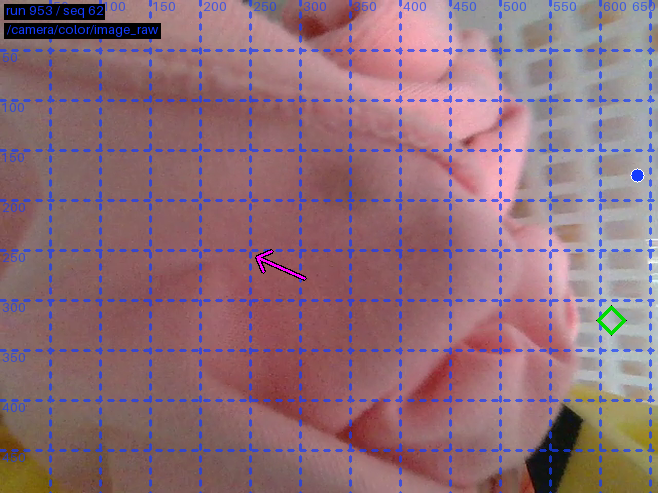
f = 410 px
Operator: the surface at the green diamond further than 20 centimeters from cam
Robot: no
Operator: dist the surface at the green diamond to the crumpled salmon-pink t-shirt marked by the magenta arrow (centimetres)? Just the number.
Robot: 13.3
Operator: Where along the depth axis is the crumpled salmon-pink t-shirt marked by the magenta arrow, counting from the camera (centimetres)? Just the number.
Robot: 7.8
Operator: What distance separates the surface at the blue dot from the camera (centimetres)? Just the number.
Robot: 11.8
